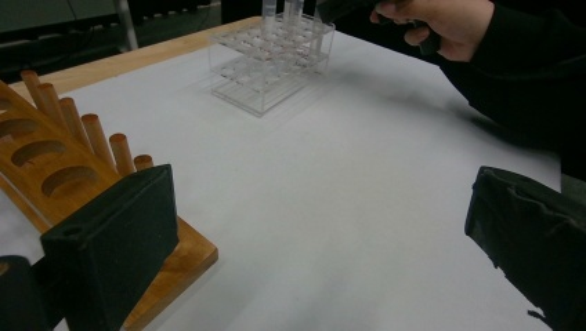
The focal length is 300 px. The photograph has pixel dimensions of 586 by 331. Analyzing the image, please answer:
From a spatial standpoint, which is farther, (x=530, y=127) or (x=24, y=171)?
(x=530, y=127)

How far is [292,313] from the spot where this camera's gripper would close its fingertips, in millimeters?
118

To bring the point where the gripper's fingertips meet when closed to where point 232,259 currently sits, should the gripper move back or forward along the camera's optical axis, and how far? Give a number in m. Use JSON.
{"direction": "forward", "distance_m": 0.102}

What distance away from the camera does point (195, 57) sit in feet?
1.465

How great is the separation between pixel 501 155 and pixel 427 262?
20.0 centimetres

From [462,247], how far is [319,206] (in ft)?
0.397

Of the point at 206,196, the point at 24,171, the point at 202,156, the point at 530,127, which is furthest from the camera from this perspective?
the point at 530,127

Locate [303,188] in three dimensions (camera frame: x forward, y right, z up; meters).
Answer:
(0.276, 0.009, -0.020)

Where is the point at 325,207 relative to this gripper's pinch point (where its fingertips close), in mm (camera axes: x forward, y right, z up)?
(147, 19, -29)

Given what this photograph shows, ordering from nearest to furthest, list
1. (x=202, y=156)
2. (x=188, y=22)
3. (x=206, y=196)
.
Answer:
(x=206, y=196) < (x=202, y=156) < (x=188, y=22)

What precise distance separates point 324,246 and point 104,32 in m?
2.256

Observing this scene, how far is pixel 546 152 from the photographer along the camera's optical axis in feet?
1.187

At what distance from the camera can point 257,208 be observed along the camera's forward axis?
25.2 cm

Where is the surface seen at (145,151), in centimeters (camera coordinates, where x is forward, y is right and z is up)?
(28.7, -14.1, 1.5)

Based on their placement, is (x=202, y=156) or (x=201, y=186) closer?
(x=201, y=186)

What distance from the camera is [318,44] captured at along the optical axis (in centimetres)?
40.9

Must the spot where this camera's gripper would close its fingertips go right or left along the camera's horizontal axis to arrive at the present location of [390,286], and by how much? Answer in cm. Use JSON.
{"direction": "right", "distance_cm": 6.0}

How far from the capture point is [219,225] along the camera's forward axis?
235mm

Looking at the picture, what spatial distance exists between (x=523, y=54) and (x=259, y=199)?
1.027ft

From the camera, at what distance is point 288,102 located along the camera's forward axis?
38.1cm

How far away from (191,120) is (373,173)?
20.4 cm

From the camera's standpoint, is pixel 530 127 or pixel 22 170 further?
pixel 530 127

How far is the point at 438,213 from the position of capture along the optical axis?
27.1 centimetres

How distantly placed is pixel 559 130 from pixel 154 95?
470 millimetres

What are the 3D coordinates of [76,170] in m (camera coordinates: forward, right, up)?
(0.151, -0.109, -0.002)

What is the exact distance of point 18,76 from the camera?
4.682ft

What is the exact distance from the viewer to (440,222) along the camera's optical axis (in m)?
0.262
